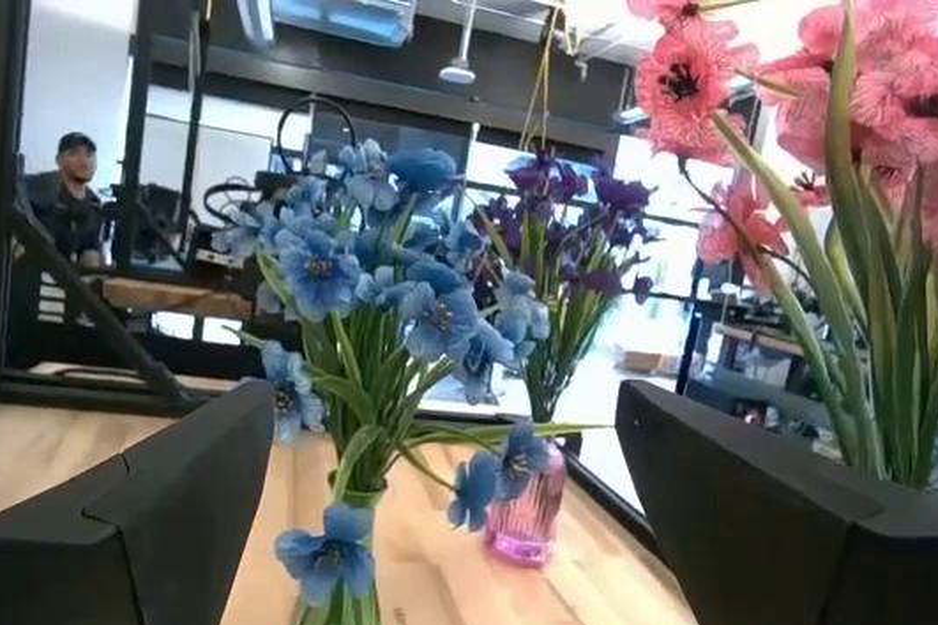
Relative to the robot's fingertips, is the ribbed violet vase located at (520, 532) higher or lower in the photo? lower
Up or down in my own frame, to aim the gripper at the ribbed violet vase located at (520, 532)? down
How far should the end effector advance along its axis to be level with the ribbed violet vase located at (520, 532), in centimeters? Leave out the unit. 31
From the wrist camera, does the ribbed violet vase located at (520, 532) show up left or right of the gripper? right
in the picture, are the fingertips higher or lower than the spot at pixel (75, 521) higher
